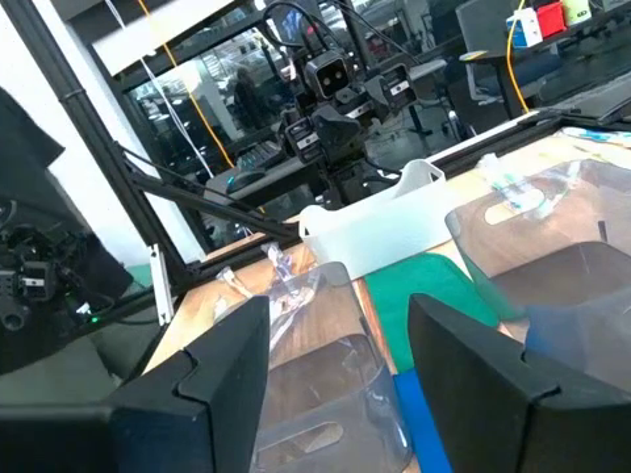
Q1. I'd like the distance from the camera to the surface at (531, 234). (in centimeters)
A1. 41.6 centimeters

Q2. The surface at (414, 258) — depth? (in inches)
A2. 21.0 inches

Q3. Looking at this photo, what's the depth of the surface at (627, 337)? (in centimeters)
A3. 24.7 centimeters

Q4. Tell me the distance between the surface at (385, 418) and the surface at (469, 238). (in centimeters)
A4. 21.0 centimeters

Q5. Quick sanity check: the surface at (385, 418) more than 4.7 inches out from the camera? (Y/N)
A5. Y

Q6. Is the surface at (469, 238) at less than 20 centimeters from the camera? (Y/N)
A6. N

